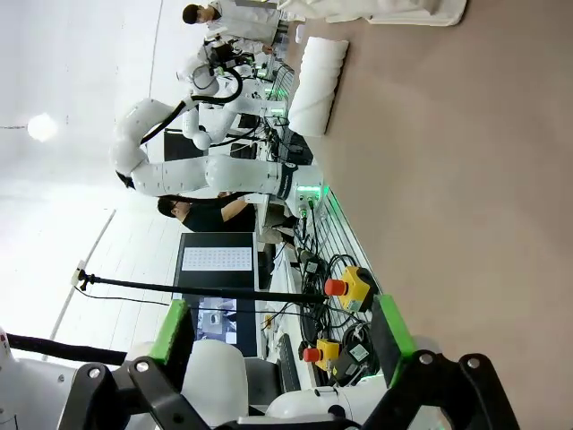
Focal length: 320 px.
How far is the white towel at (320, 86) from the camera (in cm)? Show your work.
Actual span ≈ 7.8 cm
Edge pixels: (299, 81), (336, 91)
Span in pixels = √((336 - 299)² + (91 - 81)²) = 38 px
Depth = focal length × actual span / span in pixels = 320 × 7.8 / 38 = 65.7 cm
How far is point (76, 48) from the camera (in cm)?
358.1
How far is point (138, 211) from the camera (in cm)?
422.7
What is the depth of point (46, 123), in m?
3.939
